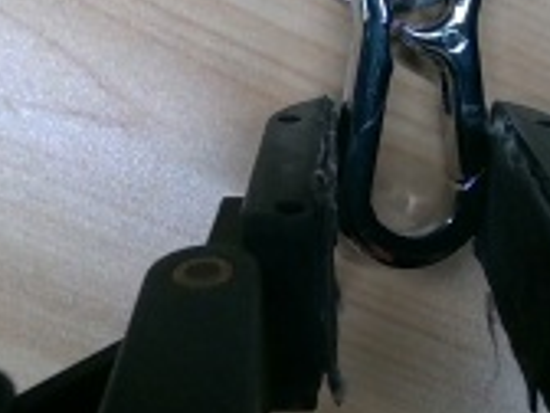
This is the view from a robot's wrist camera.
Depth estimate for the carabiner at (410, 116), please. 3.6 inches
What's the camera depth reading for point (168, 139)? 4.4 inches
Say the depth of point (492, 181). 3.4 inches
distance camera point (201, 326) 2.6 inches
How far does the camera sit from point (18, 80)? 4.4 inches
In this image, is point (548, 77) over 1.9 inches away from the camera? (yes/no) yes
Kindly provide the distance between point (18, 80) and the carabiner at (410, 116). 2.4 inches
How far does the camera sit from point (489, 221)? 3.6 inches
